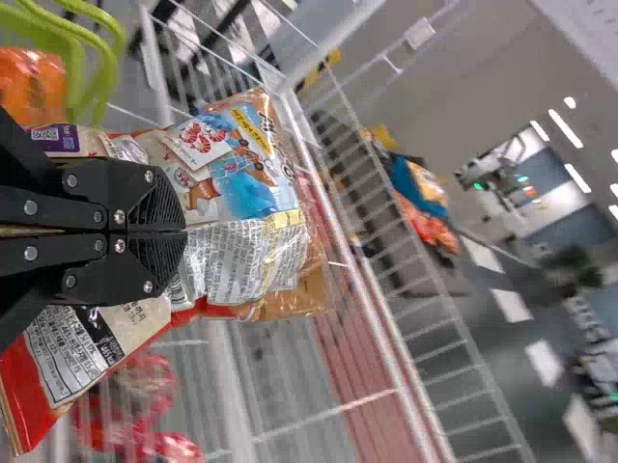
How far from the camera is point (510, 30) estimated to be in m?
1.523

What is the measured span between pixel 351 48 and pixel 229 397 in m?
2.115

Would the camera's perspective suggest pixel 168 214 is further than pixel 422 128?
No

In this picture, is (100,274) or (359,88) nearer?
(100,274)

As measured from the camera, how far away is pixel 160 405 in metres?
0.566

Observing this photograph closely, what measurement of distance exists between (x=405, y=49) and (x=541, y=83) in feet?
2.210

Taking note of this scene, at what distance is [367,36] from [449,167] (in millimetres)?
846

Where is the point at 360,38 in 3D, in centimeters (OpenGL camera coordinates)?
(25.1, 101.7, -200.5)

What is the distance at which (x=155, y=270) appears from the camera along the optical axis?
5.84 inches

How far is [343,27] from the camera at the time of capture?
0.590m

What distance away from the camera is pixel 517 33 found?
151.4 cm

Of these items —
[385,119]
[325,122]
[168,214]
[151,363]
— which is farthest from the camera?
[385,119]

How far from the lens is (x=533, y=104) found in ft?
6.297

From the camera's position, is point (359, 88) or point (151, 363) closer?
point (151, 363)

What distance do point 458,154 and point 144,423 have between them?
1990 millimetres

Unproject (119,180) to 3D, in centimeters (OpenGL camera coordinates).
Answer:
(-6.6, 1.7, -12.9)

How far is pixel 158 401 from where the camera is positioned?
57.2 cm

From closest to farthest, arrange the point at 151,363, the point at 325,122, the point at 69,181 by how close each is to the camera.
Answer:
the point at 69,181 → the point at 151,363 → the point at 325,122

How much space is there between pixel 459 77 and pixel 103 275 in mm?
1798

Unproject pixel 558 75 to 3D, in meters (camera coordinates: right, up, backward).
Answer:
(1.161, 0.730, -1.784)

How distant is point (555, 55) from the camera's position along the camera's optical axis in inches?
65.87

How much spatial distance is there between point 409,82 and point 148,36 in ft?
5.020

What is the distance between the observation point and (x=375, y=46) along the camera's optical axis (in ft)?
6.314
